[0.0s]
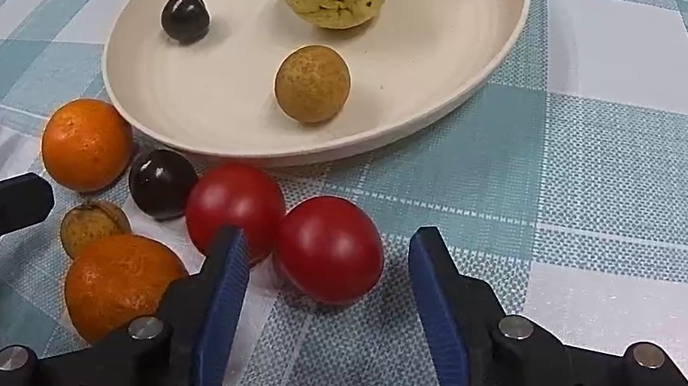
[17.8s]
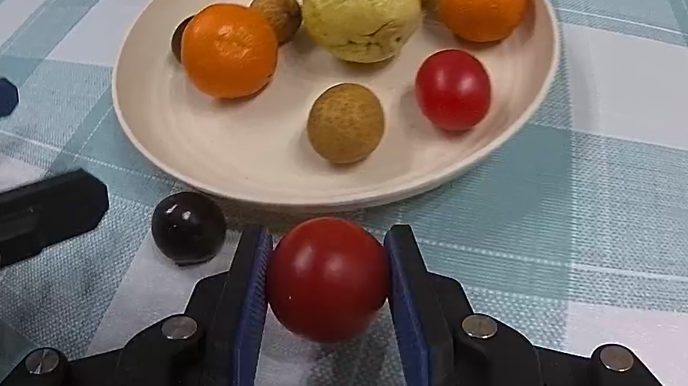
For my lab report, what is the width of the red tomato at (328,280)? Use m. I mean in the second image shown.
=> About 0.029 meters
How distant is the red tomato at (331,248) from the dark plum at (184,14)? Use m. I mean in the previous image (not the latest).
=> About 0.147 meters
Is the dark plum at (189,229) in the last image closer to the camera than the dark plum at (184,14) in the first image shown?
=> Yes
